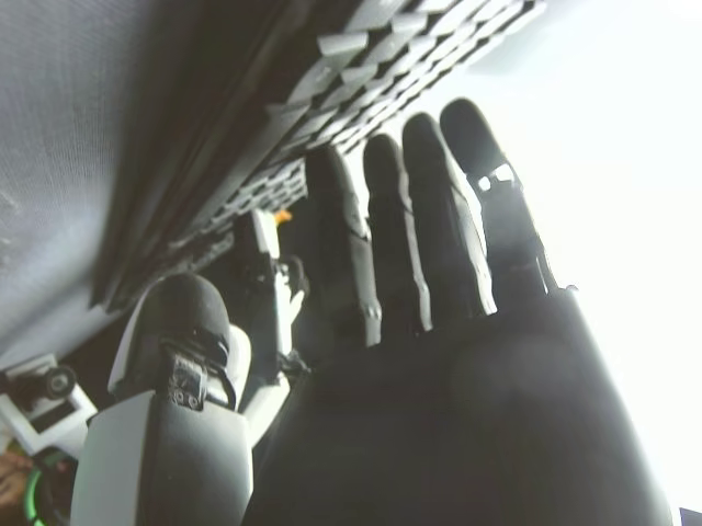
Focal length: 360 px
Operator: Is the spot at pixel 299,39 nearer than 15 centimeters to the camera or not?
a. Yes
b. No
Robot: a
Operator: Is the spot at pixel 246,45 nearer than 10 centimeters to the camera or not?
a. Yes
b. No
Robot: a
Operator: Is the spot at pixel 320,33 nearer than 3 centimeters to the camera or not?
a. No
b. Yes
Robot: a
